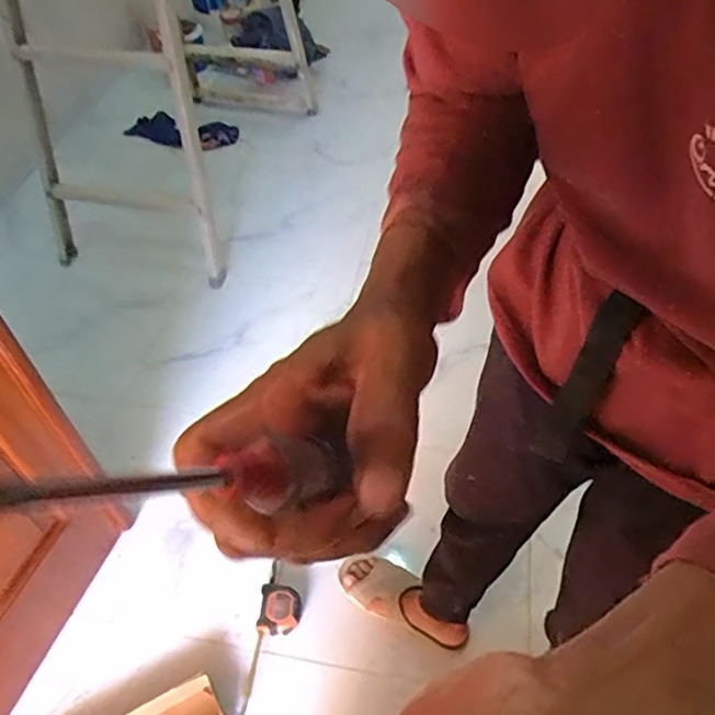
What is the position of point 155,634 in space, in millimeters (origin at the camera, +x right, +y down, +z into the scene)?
(-394, 539, 1206)

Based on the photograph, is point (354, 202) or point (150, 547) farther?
point (354, 202)

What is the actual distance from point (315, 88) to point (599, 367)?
7.178 ft

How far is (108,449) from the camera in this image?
4.861 feet

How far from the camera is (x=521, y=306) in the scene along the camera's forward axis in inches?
20.10

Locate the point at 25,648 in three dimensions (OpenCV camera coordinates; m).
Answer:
(-0.590, 0.518, 1.103)

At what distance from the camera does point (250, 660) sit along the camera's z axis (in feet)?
3.640

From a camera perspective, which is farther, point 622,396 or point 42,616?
point 42,616

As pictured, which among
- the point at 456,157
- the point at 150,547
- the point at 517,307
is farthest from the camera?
the point at 150,547

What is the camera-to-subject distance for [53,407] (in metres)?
1.012

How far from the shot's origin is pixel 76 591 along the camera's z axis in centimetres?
120.1

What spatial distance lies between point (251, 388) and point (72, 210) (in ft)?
5.918

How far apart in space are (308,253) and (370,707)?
1.224 meters

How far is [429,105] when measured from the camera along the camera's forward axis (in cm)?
39.3

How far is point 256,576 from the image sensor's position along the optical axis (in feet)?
3.961

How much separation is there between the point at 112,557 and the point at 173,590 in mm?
144

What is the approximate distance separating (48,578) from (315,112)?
5.944ft

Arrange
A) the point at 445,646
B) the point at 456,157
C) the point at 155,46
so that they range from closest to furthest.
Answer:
1. the point at 456,157
2. the point at 445,646
3. the point at 155,46

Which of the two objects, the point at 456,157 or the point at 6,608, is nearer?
the point at 456,157

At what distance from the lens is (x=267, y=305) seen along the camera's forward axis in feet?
5.601

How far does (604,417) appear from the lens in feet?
1.508

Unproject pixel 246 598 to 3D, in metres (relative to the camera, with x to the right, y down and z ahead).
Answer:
(-0.214, 0.464, 1.194)

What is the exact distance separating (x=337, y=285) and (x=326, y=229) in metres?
0.219
